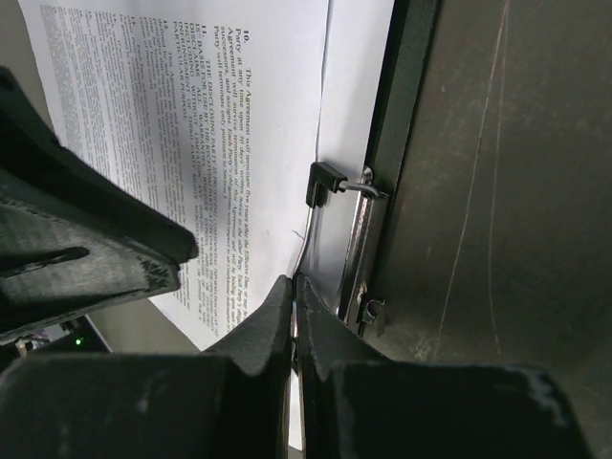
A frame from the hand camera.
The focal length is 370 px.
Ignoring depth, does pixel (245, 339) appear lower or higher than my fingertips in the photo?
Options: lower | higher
lower
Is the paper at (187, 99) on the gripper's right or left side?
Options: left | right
left
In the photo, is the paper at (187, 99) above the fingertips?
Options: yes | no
yes
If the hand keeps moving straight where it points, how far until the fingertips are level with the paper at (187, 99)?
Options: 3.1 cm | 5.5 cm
5.5 cm
